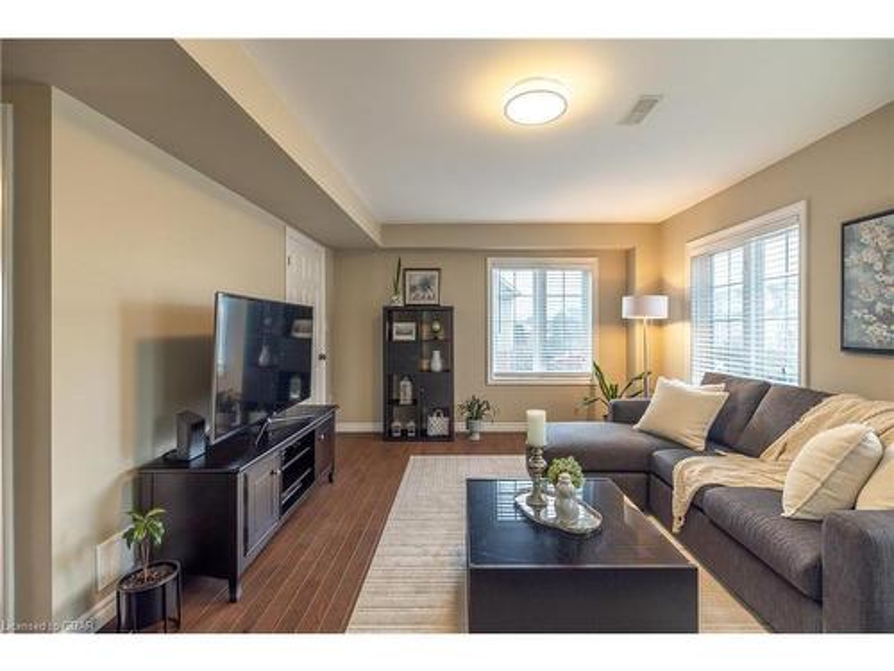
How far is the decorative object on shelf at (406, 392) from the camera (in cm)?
502.0
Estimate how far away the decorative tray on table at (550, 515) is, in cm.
180.9
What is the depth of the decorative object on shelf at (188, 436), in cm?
205.1
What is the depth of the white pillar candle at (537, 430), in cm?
196.4
